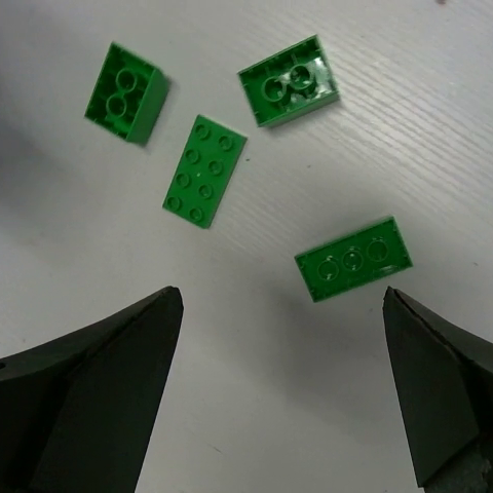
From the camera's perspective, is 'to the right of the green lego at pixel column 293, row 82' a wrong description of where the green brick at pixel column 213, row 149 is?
yes
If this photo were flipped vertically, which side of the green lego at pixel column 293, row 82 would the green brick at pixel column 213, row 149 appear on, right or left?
left
